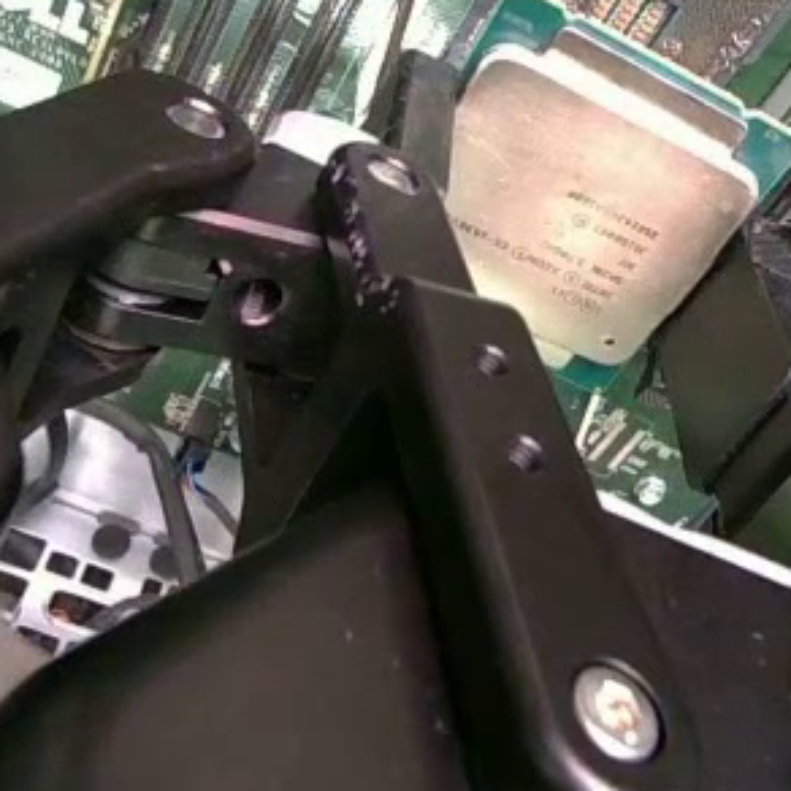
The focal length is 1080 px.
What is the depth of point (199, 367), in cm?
25.0
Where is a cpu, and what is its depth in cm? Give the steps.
Position in the image: (608, 182)
Edge pixels: (456, 112), (706, 270)
Size in the image = √((706 − 456)² + (270 − 112)²) = 296 px
True size ≈ 4.2 cm
Depth = focal length × true size ÷ size in the image = 1080 × 4.2 ÷ 296 = 15.3 cm
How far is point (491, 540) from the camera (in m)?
0.07
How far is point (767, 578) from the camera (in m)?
0.09
